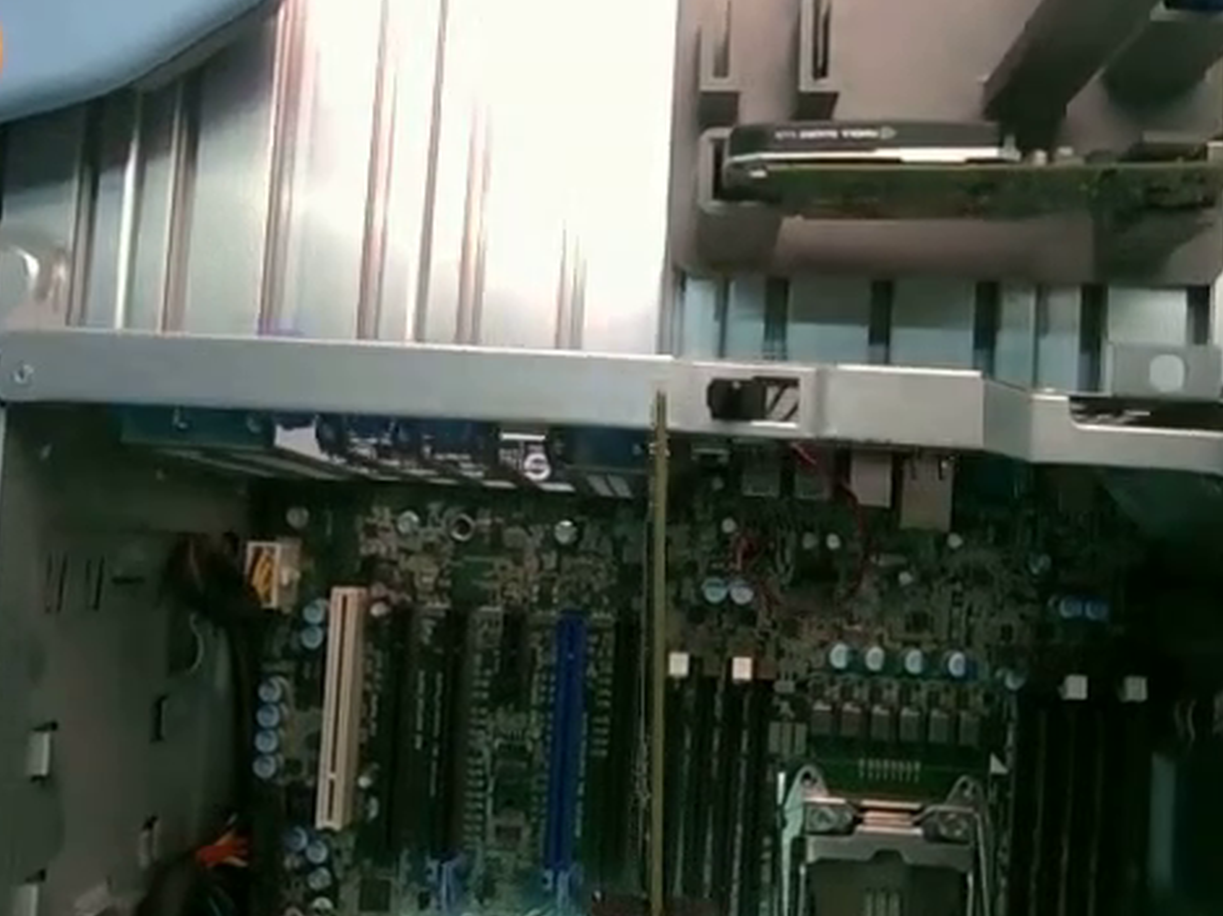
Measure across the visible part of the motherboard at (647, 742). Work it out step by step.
Physical size ≈ 27.3 cm
Endpoints: (254, 766), (1014, 721)
Apparent size = √((1014 - 254)² + (766 - 721)²) = 761 px
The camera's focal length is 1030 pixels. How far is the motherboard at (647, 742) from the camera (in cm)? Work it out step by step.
Depth = focal length · physical size / apparent size = 1030 · 27.3 / 761 = 37.0 cm
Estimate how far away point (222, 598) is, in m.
0.32
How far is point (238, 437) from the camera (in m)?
0.27
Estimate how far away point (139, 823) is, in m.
0.31
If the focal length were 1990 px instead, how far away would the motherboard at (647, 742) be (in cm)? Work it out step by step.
Depth = focal length · physical size / apparent size = 1990 · 27.3 / 761 = 71.4 cm
